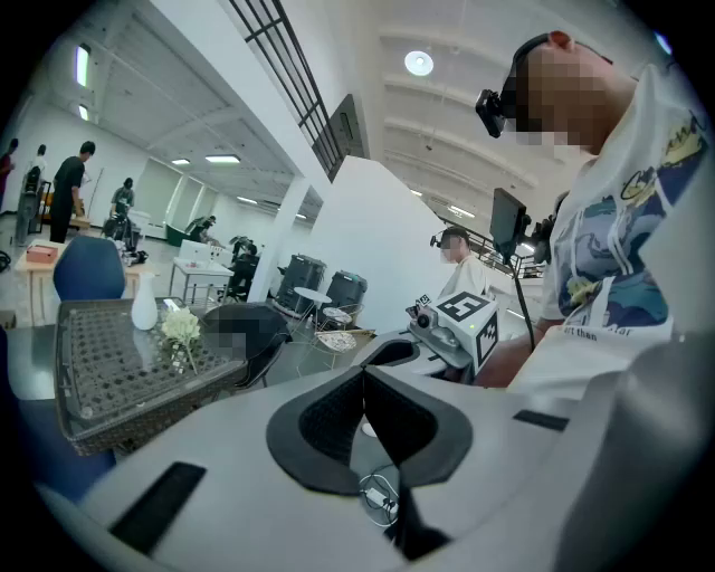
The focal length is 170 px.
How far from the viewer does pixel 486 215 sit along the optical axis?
19.103 feet

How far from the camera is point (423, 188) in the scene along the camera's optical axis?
6123 mm

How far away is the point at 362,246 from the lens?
10.976 ft

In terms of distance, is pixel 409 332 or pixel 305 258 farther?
pixel 305 258

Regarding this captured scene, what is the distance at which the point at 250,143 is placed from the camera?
214.1 cm

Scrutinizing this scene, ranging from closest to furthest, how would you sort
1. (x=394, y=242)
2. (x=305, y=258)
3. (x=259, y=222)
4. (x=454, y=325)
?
(x=454, y=325), (x=305, y=258), (x=394, y=242), (x=259, y=222)

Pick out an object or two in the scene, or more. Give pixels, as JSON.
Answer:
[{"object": "vase", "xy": [144, 304]}]

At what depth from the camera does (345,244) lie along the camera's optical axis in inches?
132.89

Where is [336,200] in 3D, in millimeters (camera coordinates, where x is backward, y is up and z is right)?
(-3413, 1847, -477)

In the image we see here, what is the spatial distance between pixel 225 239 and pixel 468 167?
9167 mm

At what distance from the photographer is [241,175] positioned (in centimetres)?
347.9

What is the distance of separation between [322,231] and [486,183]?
6.067m

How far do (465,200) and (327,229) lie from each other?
618.3cm

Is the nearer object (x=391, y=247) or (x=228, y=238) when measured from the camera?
(x=391, y=247)

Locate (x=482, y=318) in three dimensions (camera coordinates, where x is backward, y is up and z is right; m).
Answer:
(-0.156, -0.036, 0.132)

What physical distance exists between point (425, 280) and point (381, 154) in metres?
5.113

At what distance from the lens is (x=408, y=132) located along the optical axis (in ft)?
13.625

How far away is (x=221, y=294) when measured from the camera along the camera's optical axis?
2.807 meters
